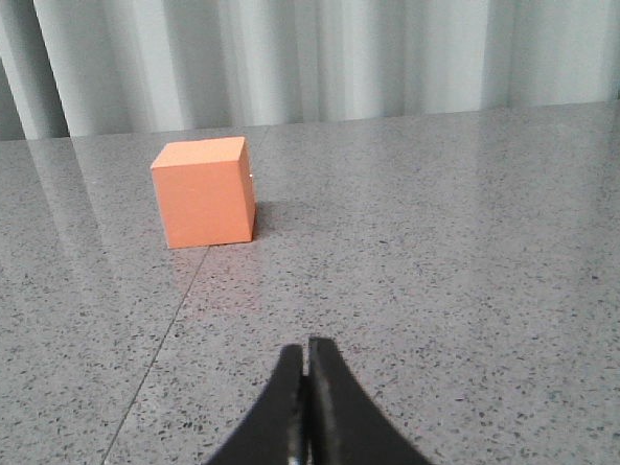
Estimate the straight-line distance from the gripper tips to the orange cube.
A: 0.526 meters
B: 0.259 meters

B

